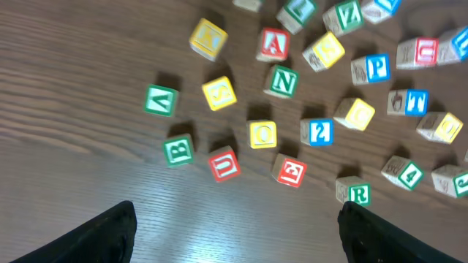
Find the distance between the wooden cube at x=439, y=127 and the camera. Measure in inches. 11.8
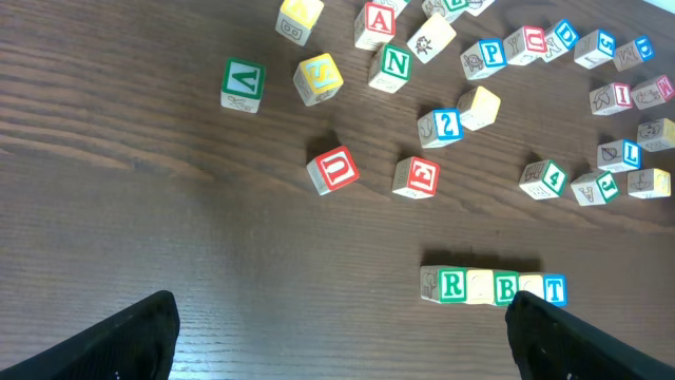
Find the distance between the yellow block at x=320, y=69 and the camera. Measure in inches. 11.3
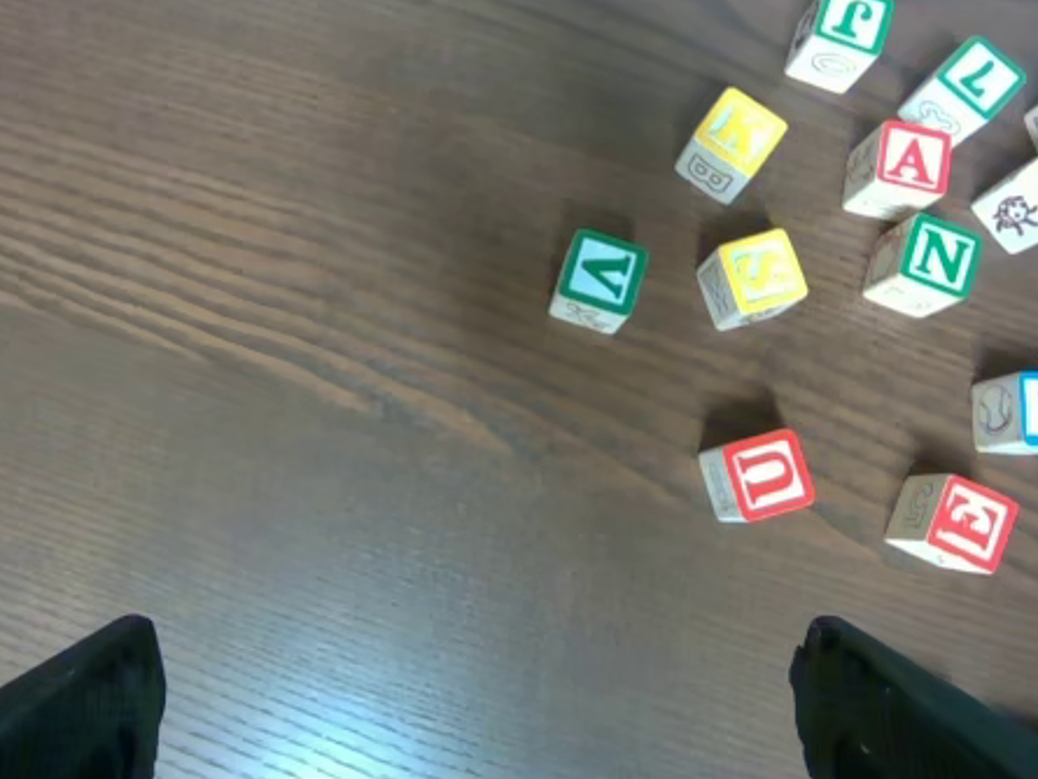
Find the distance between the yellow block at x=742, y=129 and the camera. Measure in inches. 12.3
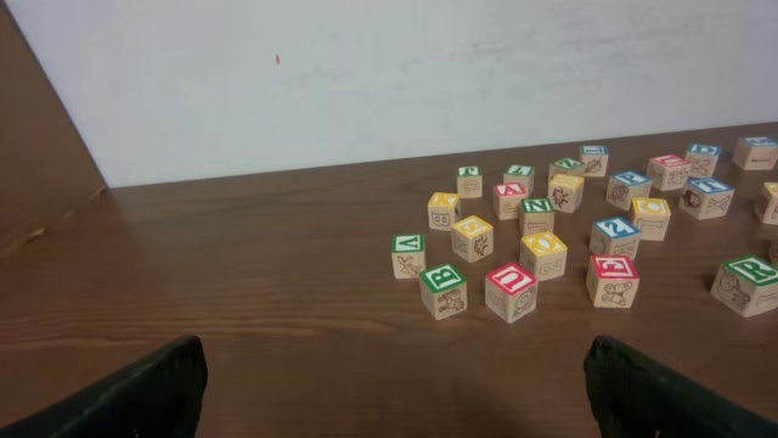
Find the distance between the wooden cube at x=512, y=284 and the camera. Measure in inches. 12.1
